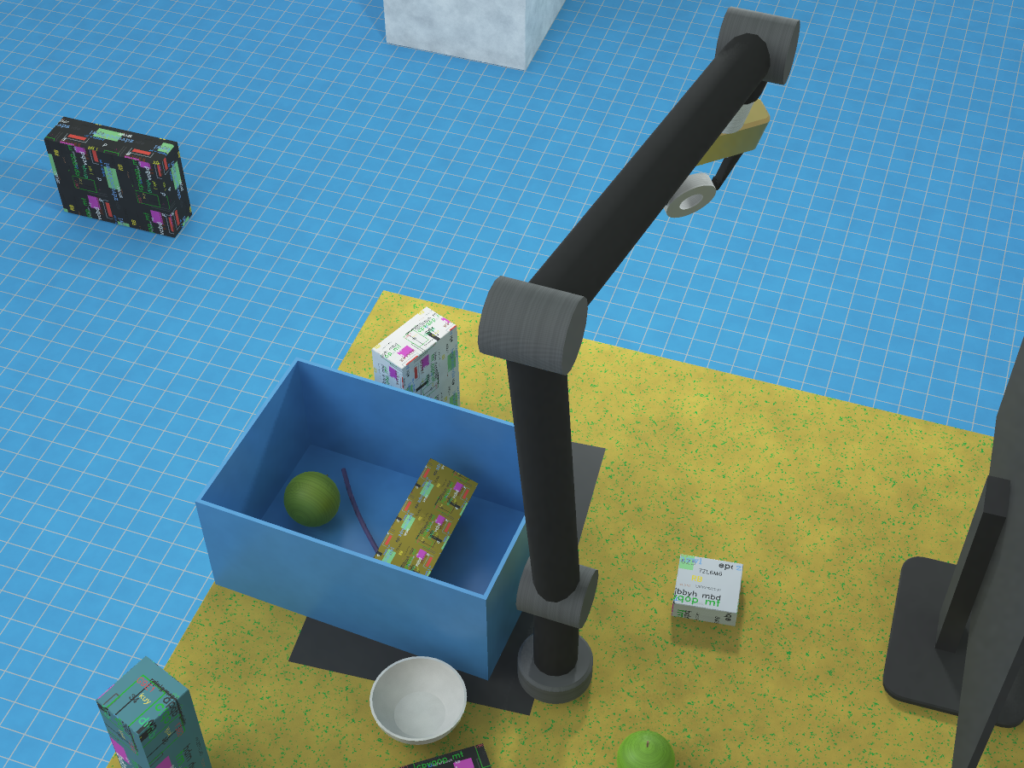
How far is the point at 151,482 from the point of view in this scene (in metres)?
3.12

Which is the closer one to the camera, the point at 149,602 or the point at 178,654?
the point at 178,654

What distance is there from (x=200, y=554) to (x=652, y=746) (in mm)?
1471

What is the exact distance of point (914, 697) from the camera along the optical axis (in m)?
1.84

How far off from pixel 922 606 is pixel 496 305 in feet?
2.95

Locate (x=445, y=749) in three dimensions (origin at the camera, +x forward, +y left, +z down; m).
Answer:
(1.805, 0.078, 0.430)

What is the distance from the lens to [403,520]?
1.91 metres

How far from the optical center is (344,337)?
339.5 centimetres

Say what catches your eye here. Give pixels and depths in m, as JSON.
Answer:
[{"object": "bowl", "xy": [418, 700], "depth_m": 1.846}, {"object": "box", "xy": [707, 590], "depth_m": 1.924}]

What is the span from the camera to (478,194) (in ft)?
12.23

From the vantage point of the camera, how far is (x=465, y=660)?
185.6 cm

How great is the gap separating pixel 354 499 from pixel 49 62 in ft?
8.23

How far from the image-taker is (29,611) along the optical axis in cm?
290.2

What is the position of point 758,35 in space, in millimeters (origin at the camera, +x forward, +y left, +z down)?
(1617, -260, -368)

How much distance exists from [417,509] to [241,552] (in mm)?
224

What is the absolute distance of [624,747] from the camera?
175.0 centimetres

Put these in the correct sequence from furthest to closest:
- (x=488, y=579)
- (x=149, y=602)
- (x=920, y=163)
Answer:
1. (x=920, y=163)
2. (x=149, y=602)
3. (x=488, y=579)

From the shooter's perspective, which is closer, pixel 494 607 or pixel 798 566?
pixel 494 607
